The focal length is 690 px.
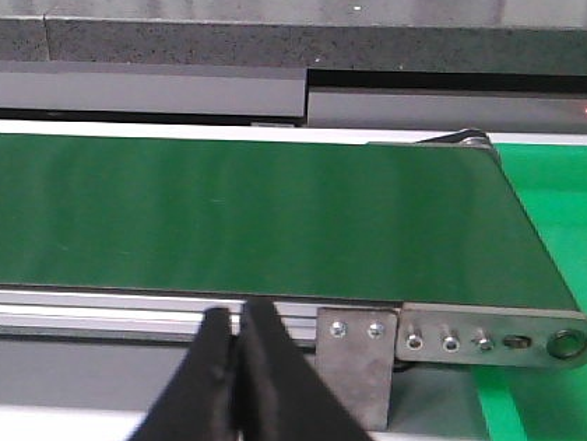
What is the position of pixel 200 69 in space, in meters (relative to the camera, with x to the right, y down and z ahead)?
(-0.079, -0.129, 0.576)

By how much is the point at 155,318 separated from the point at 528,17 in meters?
0.419

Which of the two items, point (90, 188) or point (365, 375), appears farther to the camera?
point (90, 188)

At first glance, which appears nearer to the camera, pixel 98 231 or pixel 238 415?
pixel 238 415

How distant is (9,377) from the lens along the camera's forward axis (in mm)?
340

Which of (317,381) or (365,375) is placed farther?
(365,375)

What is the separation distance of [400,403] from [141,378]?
126 millimetres

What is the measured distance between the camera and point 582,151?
1.664 ft

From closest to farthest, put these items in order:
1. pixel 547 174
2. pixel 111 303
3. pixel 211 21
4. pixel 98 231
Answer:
pixel 111 303
pixel 98 231
pixel 547 174
pixel 211 21

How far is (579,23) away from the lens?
21.96 inches

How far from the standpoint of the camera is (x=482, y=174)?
1.290 ft

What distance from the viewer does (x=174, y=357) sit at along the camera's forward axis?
0.360 metres

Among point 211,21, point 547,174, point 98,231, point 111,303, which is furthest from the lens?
point 211,21

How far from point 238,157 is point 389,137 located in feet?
0.752

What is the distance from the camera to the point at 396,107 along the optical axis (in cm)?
60.1

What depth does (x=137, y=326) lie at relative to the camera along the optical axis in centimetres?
30.0

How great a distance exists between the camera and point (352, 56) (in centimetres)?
55.6

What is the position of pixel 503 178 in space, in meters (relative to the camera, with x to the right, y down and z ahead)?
(0.115, -0.024, 0.391)

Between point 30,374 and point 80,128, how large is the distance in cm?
29.5

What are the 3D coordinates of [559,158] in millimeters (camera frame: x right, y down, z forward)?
(186, -44, 504)

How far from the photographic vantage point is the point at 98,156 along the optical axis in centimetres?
39.3

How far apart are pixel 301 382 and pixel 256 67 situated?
1.630 ft

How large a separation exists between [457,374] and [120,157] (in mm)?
215
